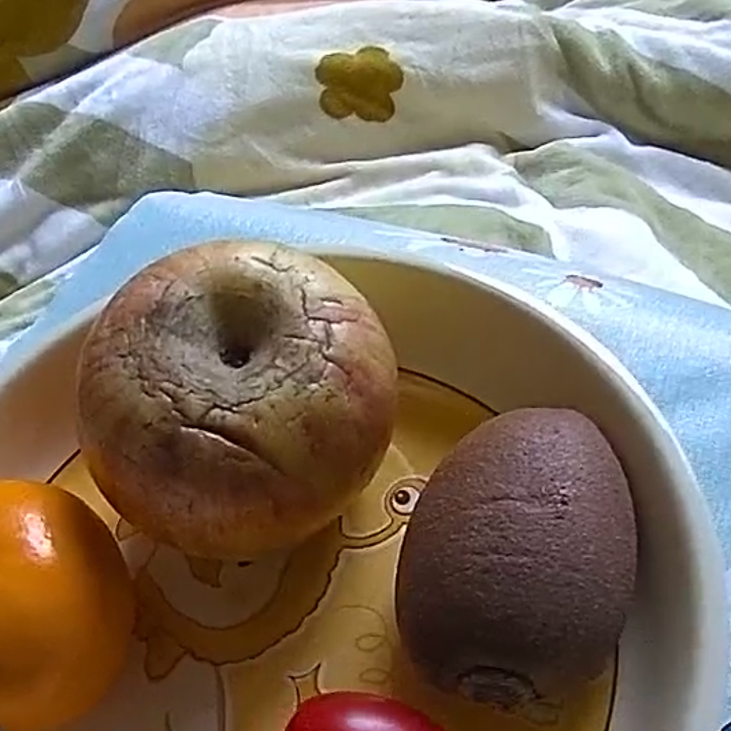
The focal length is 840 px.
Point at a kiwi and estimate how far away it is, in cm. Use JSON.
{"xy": [520, 571], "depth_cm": 15.4}
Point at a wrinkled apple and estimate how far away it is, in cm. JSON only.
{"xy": [236, 414], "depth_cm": 15.9}
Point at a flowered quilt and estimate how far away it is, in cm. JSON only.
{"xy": [486, 71], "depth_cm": 54.6}
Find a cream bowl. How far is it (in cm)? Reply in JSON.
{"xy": [678, 646], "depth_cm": 15.2}
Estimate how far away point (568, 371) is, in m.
0.19
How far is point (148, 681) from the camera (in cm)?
19.5
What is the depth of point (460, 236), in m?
0.46
